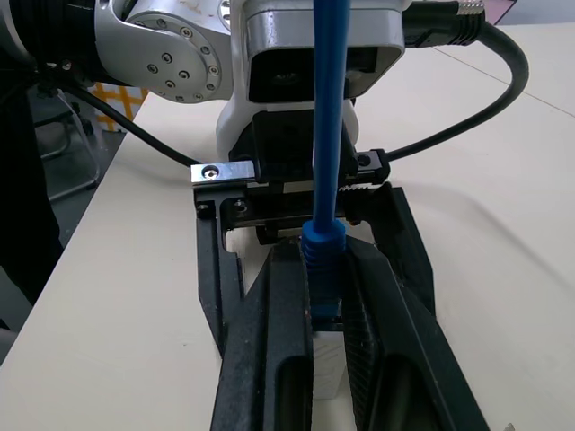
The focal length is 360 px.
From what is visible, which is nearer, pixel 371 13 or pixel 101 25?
pixel 371 13

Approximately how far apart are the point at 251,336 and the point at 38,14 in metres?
0.211

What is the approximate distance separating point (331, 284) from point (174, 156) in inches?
6.70

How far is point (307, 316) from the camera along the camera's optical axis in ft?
0.214

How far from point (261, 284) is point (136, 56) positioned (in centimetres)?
17.4

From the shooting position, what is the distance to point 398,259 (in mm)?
127

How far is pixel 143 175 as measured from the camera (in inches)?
10.64

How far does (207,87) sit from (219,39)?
3.3cm

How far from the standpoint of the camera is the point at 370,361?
0.062m

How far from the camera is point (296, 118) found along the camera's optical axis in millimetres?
139

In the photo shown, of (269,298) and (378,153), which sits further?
(378,153)

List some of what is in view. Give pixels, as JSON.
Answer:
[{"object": "blue cable", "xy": [325, 161]}]

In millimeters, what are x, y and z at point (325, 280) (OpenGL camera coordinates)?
(10, -16, -89)

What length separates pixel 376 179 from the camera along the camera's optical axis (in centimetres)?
14.6

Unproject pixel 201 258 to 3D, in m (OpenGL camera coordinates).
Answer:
(-0.029, -0.015, -0.127)

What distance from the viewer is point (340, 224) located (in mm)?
87

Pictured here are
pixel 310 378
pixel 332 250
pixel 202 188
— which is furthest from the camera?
pixel 202 188

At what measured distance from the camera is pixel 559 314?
7.28 inches
